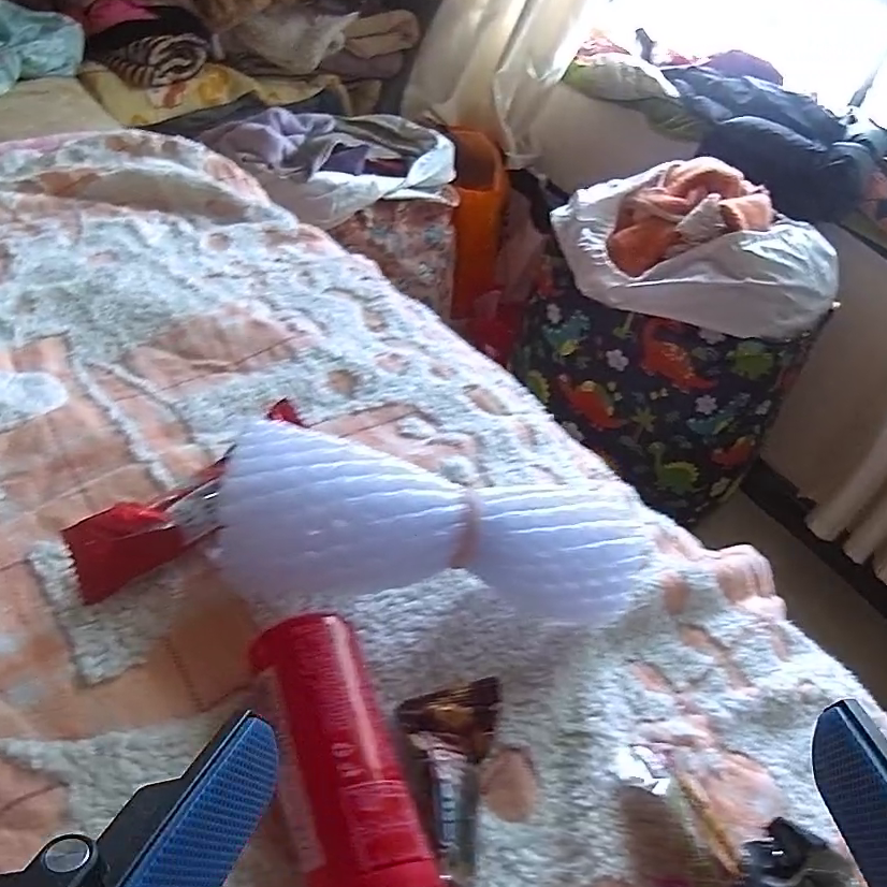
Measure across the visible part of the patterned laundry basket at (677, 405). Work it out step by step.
Real size ≈ 48.4 cm
Opposite edges: (518, 343), (770, 427)
Size in the image = √((770 − 518)² + (427 − 343)²) = 266 px
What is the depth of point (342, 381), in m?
0.29
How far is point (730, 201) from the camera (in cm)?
91.0
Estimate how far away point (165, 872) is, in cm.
6.7
